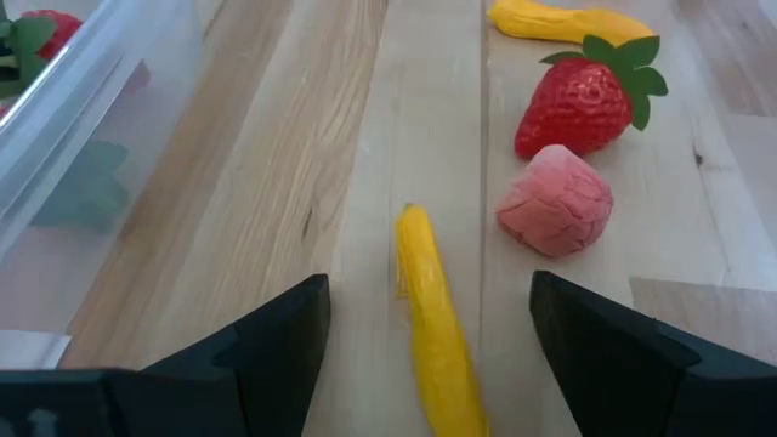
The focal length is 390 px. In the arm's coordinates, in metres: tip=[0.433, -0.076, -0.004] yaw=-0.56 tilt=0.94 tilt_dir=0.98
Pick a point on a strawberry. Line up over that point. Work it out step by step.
Strawberry: pixel (600, 80)
Spot straight below the gripper: (428, 291)
Gap right in the image ≈ 0.051 m
Gap up in the image ≈ 0.054 m
Image right, in the arm's axes = (cos(yaw), sin(yaw)) = (cos(-0.56), sin(-0.56)) = (0.847, -0.531)
Image up, in the arm's axes = (-sin(yaw), cos(yaw)) = (0.531, 0.847)
Move = gap right × image right + gap up × image up = 0.051 × (0.847, -0.531) + 0.054 × (0.531, 0.847) = (0.072, 0.019) m
New position = tip + move = (0.433, -0.076) + (0.072, 0.019) = (0.505, -0.057) m
Distance to move = √(0.072² + 0.019²) = 0.074 m
Lined up already (within 0.02 m)? 0.074 ≥ 0.02, so no
